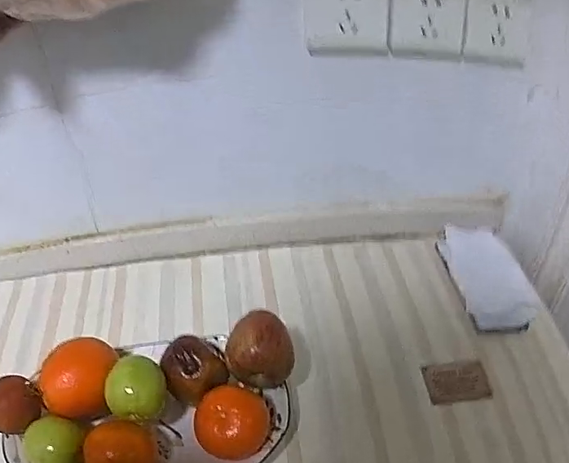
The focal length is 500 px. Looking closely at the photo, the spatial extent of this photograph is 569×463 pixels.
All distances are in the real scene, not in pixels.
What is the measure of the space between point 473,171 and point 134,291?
45.1cm

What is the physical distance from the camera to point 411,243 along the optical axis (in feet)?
2.13

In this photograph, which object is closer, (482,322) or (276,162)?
(482,322)

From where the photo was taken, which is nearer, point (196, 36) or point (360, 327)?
point (196, 36)

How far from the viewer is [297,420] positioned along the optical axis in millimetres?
443

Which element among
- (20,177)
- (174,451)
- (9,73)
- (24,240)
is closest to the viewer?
(174,451)

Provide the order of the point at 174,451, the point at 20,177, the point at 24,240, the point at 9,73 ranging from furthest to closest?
the point at 24,240 > the point at 20,177 > the point at 9,73 > the point at 174,451

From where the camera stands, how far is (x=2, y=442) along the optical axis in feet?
1.24

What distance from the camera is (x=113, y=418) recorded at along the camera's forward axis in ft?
1.33

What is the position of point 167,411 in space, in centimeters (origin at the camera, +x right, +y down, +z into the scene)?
(-10.7, 16.5, 43.6)

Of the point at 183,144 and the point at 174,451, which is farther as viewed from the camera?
the point at 183,144

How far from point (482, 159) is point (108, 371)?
0.51 m

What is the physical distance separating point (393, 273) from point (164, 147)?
301 mm

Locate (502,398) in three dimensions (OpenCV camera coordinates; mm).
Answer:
(231, 153, 467)

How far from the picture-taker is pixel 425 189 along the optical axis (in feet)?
2.08

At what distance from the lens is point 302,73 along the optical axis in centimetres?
51.6

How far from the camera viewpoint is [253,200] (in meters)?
0.61

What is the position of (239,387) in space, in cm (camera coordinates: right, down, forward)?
(-3.6, 12.9, 40.4)

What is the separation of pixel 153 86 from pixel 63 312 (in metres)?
0.28

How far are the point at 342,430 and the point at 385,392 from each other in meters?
0.06

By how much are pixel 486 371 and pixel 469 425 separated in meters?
0.07

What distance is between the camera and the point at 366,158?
59.3cm

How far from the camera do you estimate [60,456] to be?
1.157 feet
